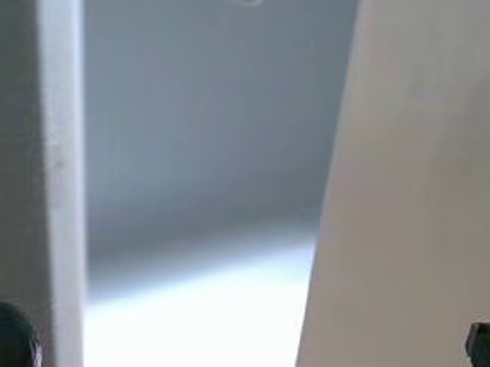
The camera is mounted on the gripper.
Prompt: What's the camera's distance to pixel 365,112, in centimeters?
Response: 15.7 cm.

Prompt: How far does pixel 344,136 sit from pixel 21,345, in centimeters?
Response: 9.5 cm.

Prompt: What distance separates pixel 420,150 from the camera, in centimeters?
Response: 14.7 cm.

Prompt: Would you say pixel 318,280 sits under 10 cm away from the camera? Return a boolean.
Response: False

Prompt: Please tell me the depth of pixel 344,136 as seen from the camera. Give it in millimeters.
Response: 162 mm.

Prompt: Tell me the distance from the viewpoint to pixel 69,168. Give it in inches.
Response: 8.3 in.

